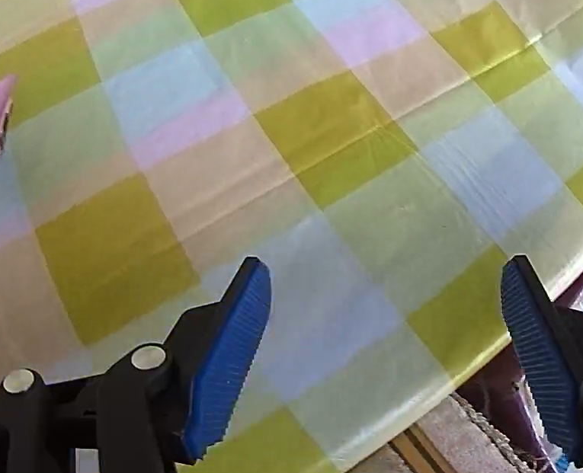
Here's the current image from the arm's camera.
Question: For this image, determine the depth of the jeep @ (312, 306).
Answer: no jeep in this image

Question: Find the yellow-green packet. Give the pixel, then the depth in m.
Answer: not in the image

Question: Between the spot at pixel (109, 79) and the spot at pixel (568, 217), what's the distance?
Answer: 0.239 m

